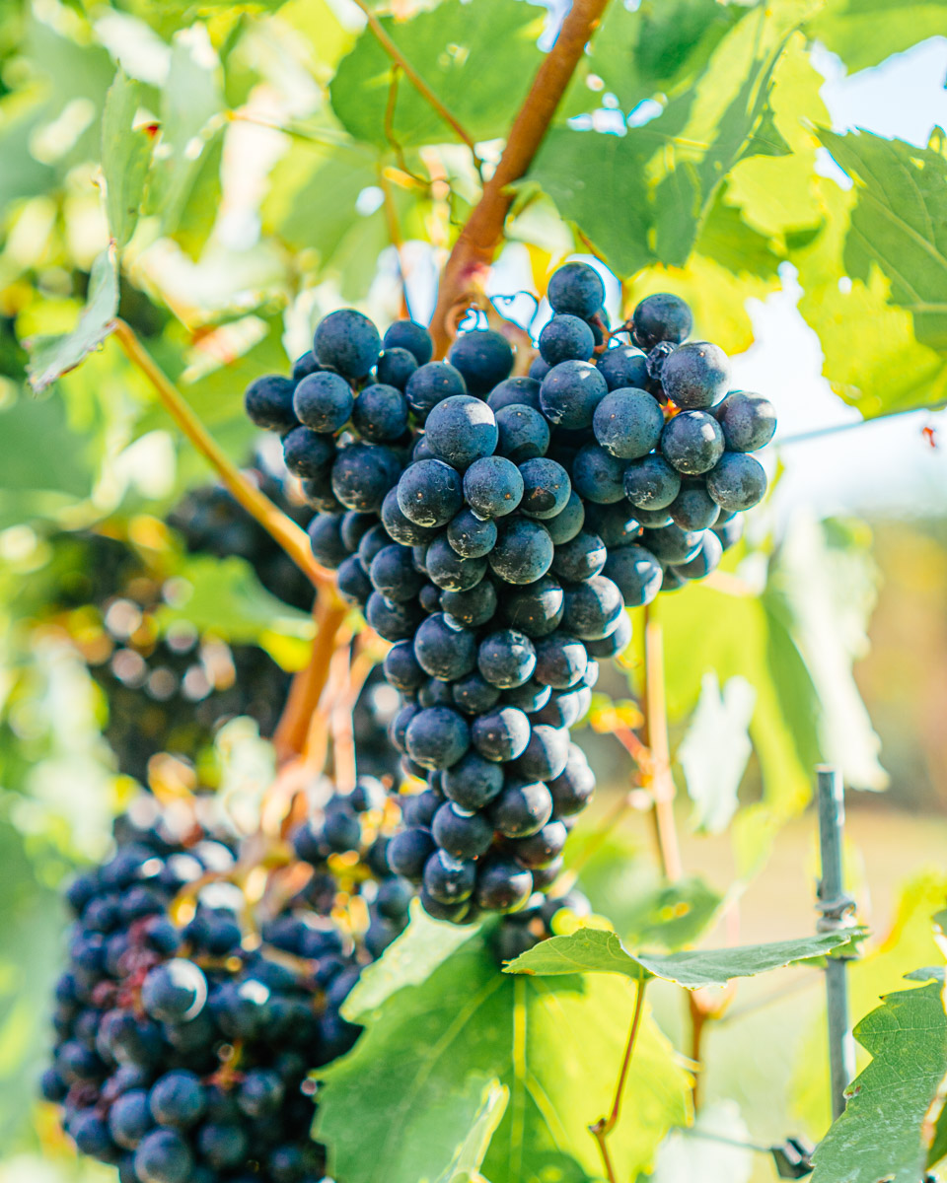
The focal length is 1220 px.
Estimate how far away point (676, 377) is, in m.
0.29
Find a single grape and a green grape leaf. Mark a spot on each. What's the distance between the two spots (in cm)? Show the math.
Single grape: at (696, 375), depth ≈ 29.0 cm
Green grape leaf: at (667, 964), depth ≈ 29.7 cm
Gap in the image plane ≈ 14.2 cm
Depth gap = 29.7 − 29.0 = 0.7 cm
Total distance = √(gap in the image plane² + depth gap²) = √(14.2² + 0.7²) = 14.2 cm
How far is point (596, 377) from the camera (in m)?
0.30
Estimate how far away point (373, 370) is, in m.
0.32
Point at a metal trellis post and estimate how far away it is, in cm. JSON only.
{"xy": [834, 921], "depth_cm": 32.5}
